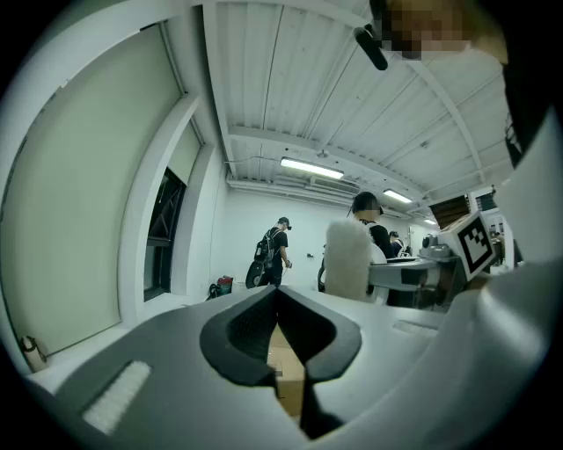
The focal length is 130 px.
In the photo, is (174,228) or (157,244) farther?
(174,228)

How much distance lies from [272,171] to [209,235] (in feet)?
6.650

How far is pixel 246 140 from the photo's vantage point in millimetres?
1847

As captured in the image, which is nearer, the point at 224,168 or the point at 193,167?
the point at 193,167

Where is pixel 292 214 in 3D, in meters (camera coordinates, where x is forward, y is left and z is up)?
(3.468, -0.349, 0.270)

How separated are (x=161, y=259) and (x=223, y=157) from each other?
211.4 cm

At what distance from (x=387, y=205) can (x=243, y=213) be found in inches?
185.67

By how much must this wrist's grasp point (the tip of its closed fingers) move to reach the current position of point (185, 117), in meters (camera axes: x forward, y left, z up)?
(0.782, 0.898, 1.070)

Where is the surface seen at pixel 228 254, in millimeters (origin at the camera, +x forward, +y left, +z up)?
(2945, 1188, -707)

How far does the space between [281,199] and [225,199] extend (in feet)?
4.622

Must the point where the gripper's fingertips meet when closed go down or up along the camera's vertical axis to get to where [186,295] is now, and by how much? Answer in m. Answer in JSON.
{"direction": "down", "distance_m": 0.865}

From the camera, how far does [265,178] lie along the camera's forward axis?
11.183 ft

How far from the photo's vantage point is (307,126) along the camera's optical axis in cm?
174.3

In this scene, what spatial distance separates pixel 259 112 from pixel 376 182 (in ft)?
10.220

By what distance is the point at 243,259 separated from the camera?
2.997 meters

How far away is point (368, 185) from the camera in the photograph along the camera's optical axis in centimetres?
296.0

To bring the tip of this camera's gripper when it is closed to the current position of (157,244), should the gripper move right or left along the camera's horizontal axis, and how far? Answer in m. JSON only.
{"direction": "left", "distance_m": 1.388}

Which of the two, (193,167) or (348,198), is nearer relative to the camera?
(193,167)

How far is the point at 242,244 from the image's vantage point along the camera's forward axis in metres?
3.057

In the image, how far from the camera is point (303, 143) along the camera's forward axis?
1.917m

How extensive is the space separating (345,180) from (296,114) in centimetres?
194.0

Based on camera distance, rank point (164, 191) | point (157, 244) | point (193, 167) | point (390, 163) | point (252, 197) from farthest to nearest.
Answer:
point (252, 197), point (390, 163), point (193, 167), point (164, 191), point (157, 244)

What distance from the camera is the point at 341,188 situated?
3.108 metres

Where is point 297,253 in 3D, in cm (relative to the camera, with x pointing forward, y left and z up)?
(331.4, -47.2, -75.0)

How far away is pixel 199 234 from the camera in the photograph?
1754mm

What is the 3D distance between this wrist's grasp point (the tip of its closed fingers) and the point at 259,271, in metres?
2.221

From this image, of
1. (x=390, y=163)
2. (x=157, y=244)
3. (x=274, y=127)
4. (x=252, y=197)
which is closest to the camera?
(x=157, y=244)
